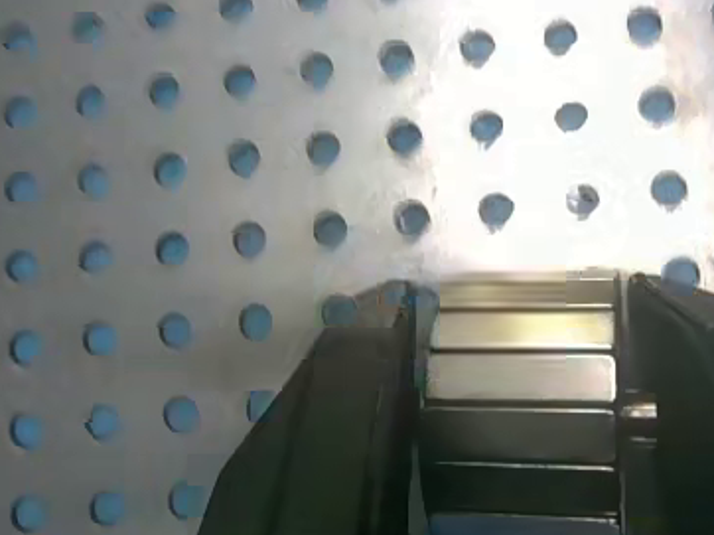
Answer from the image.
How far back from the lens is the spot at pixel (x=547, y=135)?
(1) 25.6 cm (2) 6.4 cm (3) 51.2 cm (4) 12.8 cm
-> (4)
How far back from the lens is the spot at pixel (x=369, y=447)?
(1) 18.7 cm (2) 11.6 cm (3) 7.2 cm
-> (3)
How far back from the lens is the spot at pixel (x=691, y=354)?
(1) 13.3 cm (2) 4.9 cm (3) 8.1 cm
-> (3)
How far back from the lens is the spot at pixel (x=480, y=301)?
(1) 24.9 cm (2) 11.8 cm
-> (2)
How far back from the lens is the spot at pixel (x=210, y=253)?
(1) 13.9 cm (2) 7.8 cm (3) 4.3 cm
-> (1)
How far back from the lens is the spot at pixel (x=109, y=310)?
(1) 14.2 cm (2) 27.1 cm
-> (1)
